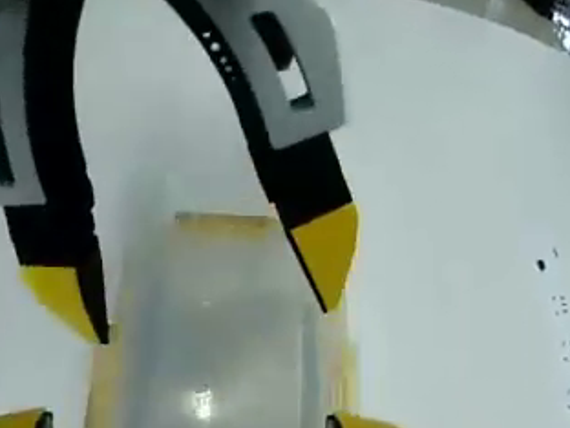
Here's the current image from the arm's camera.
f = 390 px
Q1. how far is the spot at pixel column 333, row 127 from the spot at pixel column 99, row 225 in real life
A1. 219 mm.

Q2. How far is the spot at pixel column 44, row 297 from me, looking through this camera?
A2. 107 mm.

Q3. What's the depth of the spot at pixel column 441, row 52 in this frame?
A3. 480 mm.

